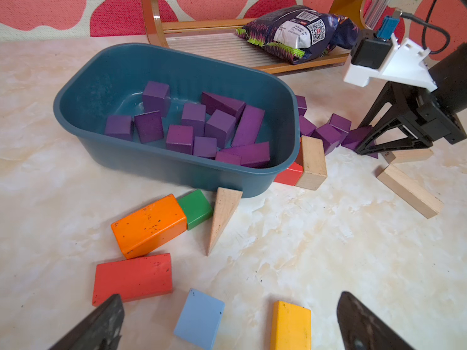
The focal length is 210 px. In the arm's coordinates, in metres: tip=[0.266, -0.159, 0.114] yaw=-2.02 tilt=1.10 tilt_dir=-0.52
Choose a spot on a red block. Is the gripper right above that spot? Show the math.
Red block: pixel (138, 277)
Where the gripper would land: (214, 318)
Offset right in the picture: about -0.062 m
Offset up in the picture: about 0.028 m
Picture right, in the arm's axes = (cos(yaw), sin(yaw)) = (cos(-2.02), sin(-2.02)) = (-0.434, -0.901)
Picture up, in the arm's axes = (-sin(yaw), cos(yaw)) = (0.901, -0.434)
Move = offset right * picture right + offset up * picture up = -0.062 * (-0.434, -0.901) + 0.028 * (0.901, -0.434) = (0.052, 0.044) m
Goal = tip + move = (0.266, -0.159) + (0.052, 0.044) = (0.318, -0.115) m
Distance to move = sqrt(0.052^2 + 0.044^2) = 0.068 m
Lined up (within 0.02 m)? 0.068 >= 0.02, so no
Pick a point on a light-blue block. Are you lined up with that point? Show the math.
Light-blue block: pixel (197, 329)
Where the gripper would land: (214, 318)
Offset right in the picture: about -0.012 m
Offset up in the picture: about -0.006 m
Picture right, in the arm's axes = (cos(yaw), sin(yaw)) = (cos(-2.02), sin(-2.02)) = (-0.434, -0.901)
Picture up, in the arm's axes = (-sin(yaw), cos(yaw)) = (0.901, -0.434)
Move = offset right * picture right + offset up * picture up = -0.012 * (-0.434, -0.901) + (-0.006) * (0.901, -0.434) = (0.000, 0.013) m
Goal = tip + move = (0.266, -0.159) + (0.000, 0.013) = (0.266, -0.146) m
Distance to move = sqrt(0.000^2 + 0.013^2) = 0.013 m
Lined up (within 0.02 m)? 0.013 < 0.02, so yes
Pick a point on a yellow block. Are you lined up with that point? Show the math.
Yellow block: pixel (291, 323)
Where the gripper would land: (214, 318)
Offset right in the picture: about 0.065 m
Offset up in the picture: about -0.002 m
Picture right, in the arm's axes = (cos(yaw), sin(yaw)) = (cos(-2.02), sin(-2.02)) = (-0.434, -0.901)
Picture up, in the arm's axes = (-sin(yaw), cos(yaw)) = (0.901, -0.434)
Move = offset right * picture right + offset up * picture up = 0.065 * (-0.434, -0.901) + (-0.002) * (0.901, -0.434) = (-0.030, -0.058) m
Goal = tip + move = (0.266, -0.159) + (-0.030, -0.058) = (0.236, -0.217) m
Distance to move = sqrt((-0.030)^2 + (-0.058)^2) = 0.065 m
Lined up (within 0.02 m)? 0.065 >= 0.02, so no
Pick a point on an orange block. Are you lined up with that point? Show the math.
Orange block: pixel (150, 226)
Where the gripper would land: (214, 318)
Offset right in the picture: about -0.058 m
Offset up in the picture: about 0.064 m
Picture right, in the arm's axes = (cos(yaw), sin(yaw)) = (cos(-2.02), sin(-2.02)) = (-0.434, -0.901)
Picture up, in the arm's axes = (-sin(yaw), cos(yaw)) = (0.901, -0.434)
Move = offset right * picture right + offset up * picture up = -0.058 * (-0.434, -0.901) + 0.064 * (0.901, -0.434) = (0.083, 0.024) m
Goal = tip + move = (0.266, -0.159) + (0.083, 0.024) = (0.349, -0.135) m
Distance to move = sqrt(0.083^2 + 0.024^2) = 0.086 m
Lined up (within 0.02 m)? 0.086 >= 0.02, so no
